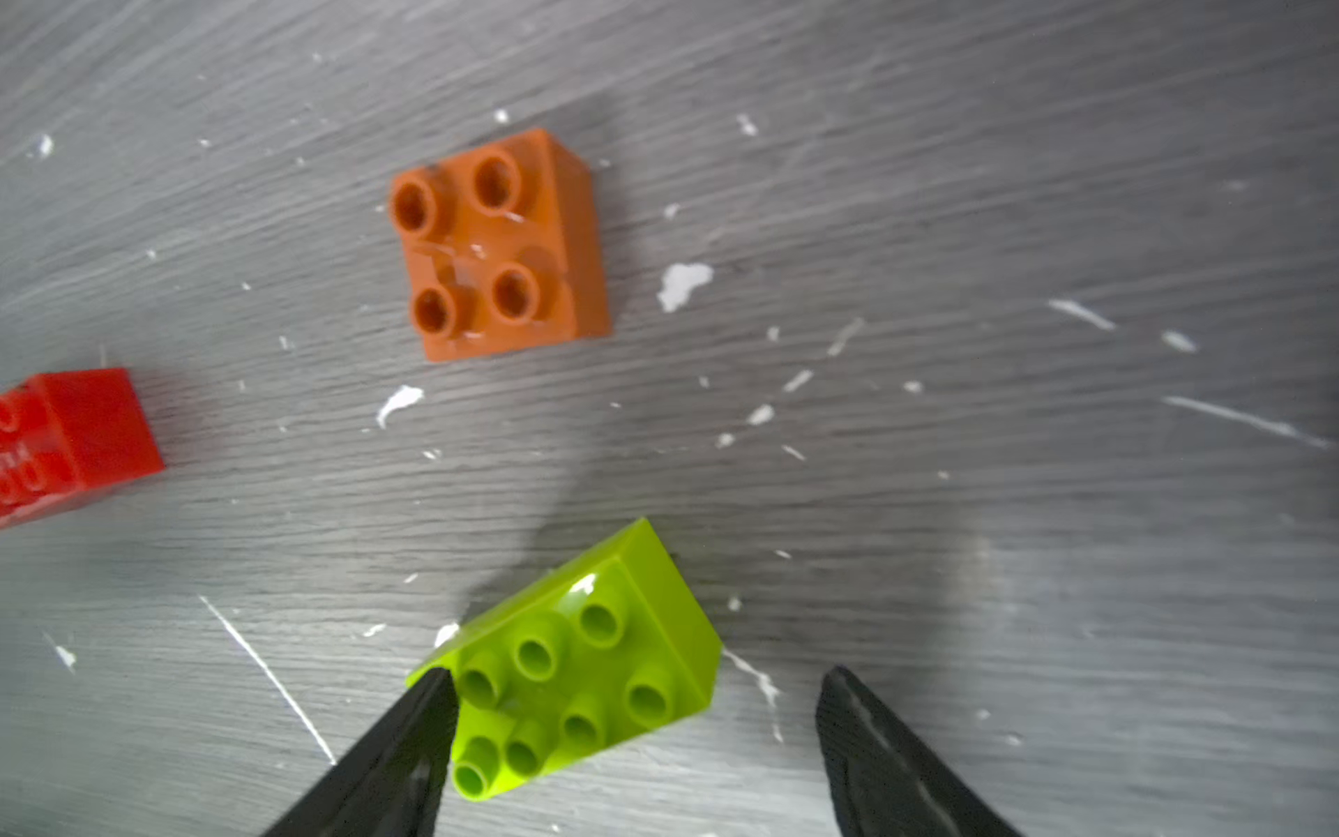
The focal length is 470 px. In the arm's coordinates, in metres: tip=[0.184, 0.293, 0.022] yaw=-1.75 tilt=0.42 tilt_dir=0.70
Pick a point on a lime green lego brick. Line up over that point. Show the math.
Lime green lego brick: at (588, 660)
Where the gripper would land: (647, 689)
Offset right in the picture ≈ -0.010 m
Offset up in the picture ≈ 0.009 m
Picture right, in the arm's axes = (cos(yaw), sin(yaw)) = (cos(-1.75), sin(-1.75)) = (-0.178, -0.984)
Picture up, in the arm's axes = (-sin(yaw), cos(yaw)) = (0.984, -0.178)
Move = offset right × picture right + offset up × picture up = -0.010 × (-0.178, -0.984) + 0.009 × (0.984, -0.178) = (0.011, 0.008) m
Target = tip + move = (0.184, 0.293) + (0.011, 0.008) = (0.195, 0.301) m
Distance to move = √(0.011² + 0.008²) = 0.014 m
Lined up before moving (within 0.02 m)? 0.014 < 0.02, so yes
